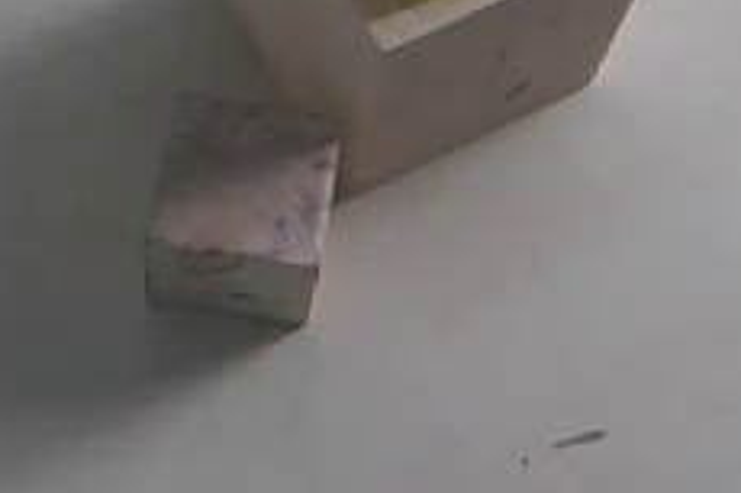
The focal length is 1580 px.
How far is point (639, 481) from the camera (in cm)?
39.4
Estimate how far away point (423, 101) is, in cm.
37.7
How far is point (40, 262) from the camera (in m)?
0.38
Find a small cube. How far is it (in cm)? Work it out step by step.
Location: (243, 198)
Edge pixels: (222, 315), (260, 103)
Size in pixels = √((260 - 222)² + (315 - 103)²) = 215 px
Physical size ≈ 5.3 cm
Distance = focal length · physical size / size in pixels = 1580 · 5.3 / 215 = 38.9 cm
